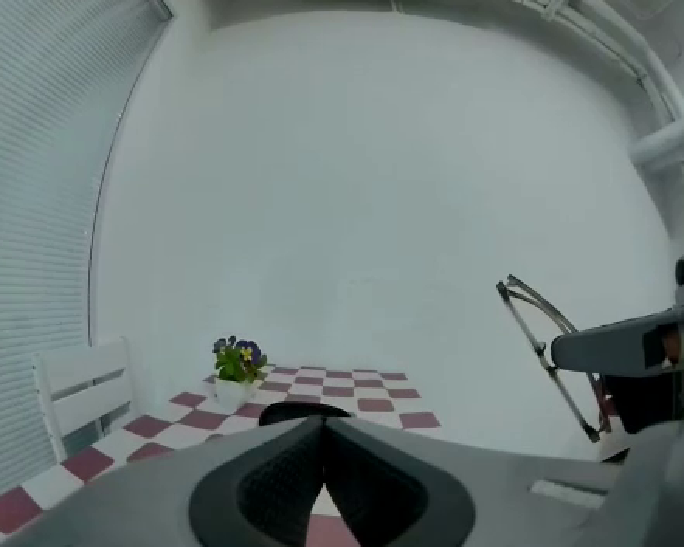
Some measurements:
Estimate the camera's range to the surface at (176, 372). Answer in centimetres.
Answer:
The z-distance from the camera to the surface at (176, 372) is 76.0 cm.
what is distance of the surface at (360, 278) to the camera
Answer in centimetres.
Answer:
Seen from the camera, the surface at (360, 278) lies at a depth of 79.7 cm.
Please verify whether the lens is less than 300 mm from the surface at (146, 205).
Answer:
No
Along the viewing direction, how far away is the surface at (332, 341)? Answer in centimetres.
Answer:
Relative to the camera, the surface at (332, 341) sits at a depth of 77.6 cm.
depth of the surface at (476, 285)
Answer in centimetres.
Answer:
The surface at (476, 285) sits 79.7 cm from the camera.
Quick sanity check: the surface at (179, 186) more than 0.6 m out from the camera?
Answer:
Yes
